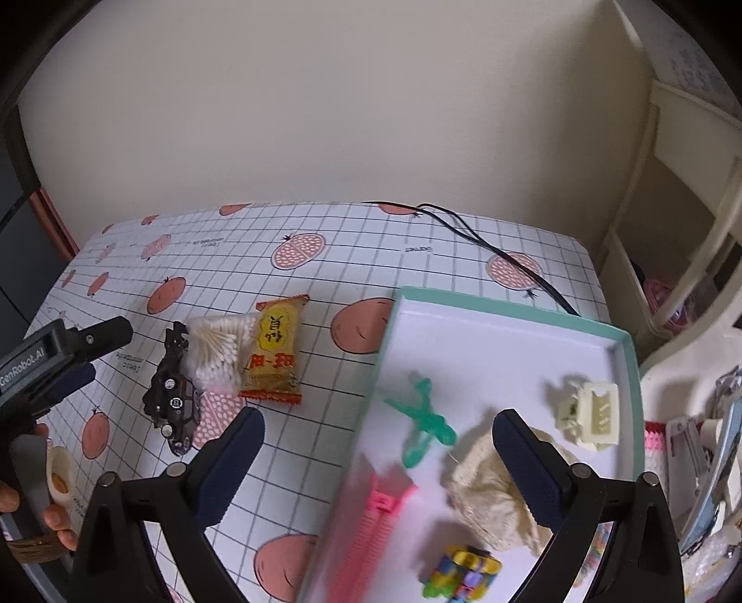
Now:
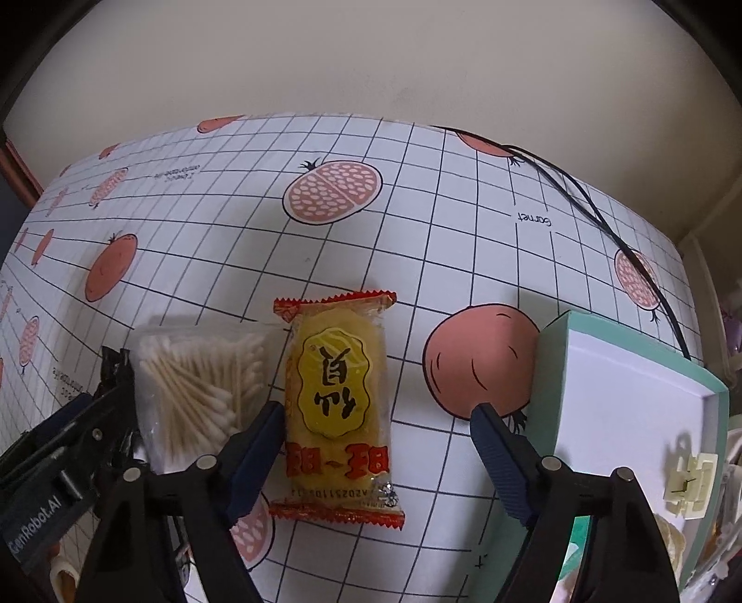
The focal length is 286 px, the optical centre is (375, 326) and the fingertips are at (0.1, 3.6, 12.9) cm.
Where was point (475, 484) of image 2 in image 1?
[355, 387]
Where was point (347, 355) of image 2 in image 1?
[281, 318]
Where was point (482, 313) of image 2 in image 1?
[368, 303]
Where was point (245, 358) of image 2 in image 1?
[244, 326]
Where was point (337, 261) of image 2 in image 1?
[295, 286]
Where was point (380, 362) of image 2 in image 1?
[297, 322]
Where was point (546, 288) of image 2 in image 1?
[415, 287]
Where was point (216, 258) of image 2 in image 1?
[234, 288]
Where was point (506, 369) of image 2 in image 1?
[378, 329]
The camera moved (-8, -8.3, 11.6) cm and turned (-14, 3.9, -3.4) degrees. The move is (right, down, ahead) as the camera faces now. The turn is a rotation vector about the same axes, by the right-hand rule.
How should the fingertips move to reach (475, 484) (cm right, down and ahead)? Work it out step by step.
Same point in image 1: (355, 387)
Lens distortion: too large to triangulate
Depth by eye ~ 11.4 cm
Right of the camera ~ 4.7 cm
Down from the camera ~ 7.4 cm
From the fingertips = (right, down, depth) - fingertips = (4.7, 7.4, 11.4) - (0.1, 3.6, 12.9) = (4.6, 3.8, -1.5) cm
Between the fingers? no
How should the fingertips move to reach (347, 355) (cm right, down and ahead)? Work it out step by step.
Same point in image 1: (281, 318)
Lens distortion: small
With the camera's turn undone = (281, 318) rotated by (14, -3.9, 3.4) degrees = (257, 238)
Parallax in y = 238 - 355 = -117 px
Pixels from centre = 238 - 326 = -88 px
Depth = (focal length * move down - pixels from centre * move ahead) / parallax = (286 * (-8.3) - (-88) * 11.6) / (-117) = (-2373.8 - (-1020.8)) / (-117) = -1353 / (-117) = 11.6 cm
Right of the camera = (x - centre x) * depth / focal length = (347 - 375) * 11.6 / 286 = -1.1 cm
Down from the camera = (y - centre y) * depth / focal length = (355 - 326) * 11.6 / 286 = 1.2 cm
From the fingertips = (right, down, depth) - fingertips = (-1.1, 1.2, 11.6) - (0.1, 3.6, 12.9) = (-1.2, -2.4, -1.3) cm
Between the fingers? no
